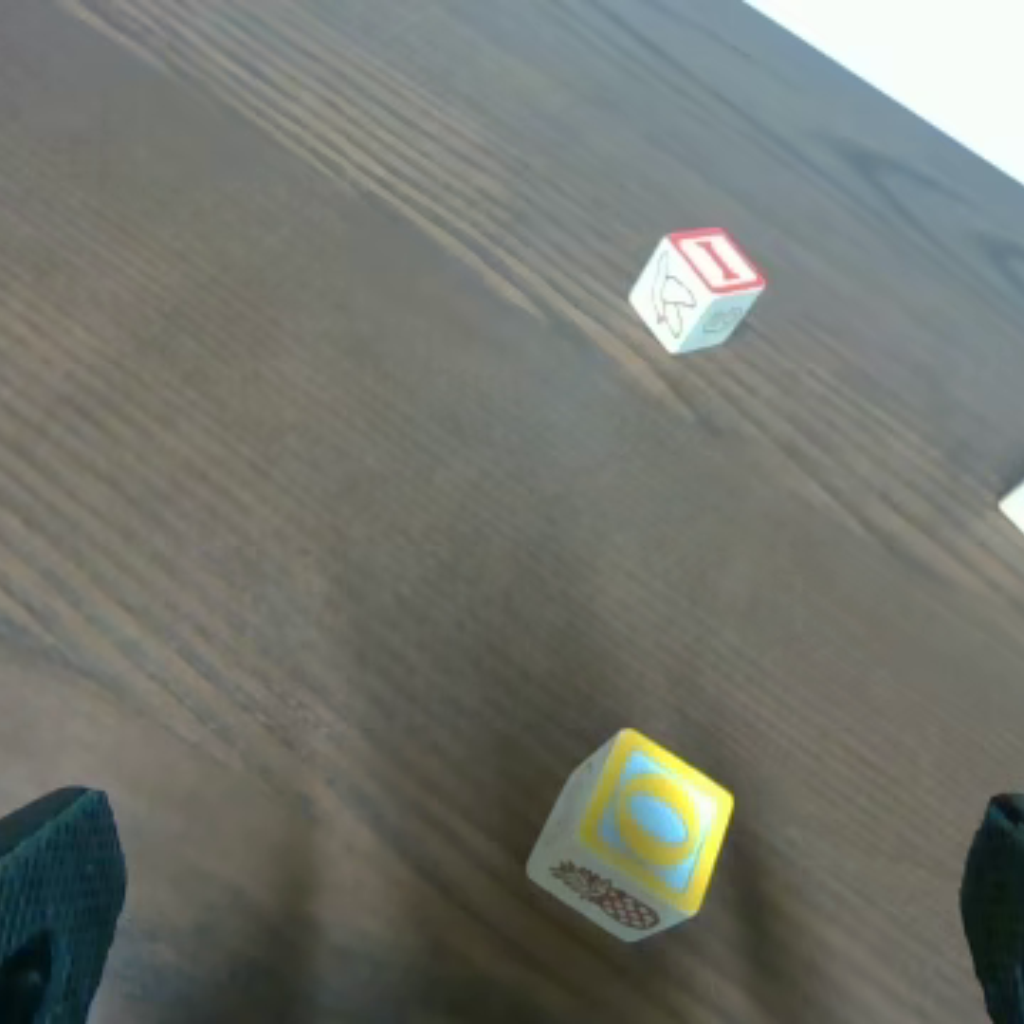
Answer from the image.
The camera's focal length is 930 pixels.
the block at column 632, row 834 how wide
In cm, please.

3.6 cm

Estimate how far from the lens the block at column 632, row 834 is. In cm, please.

19.0 cm

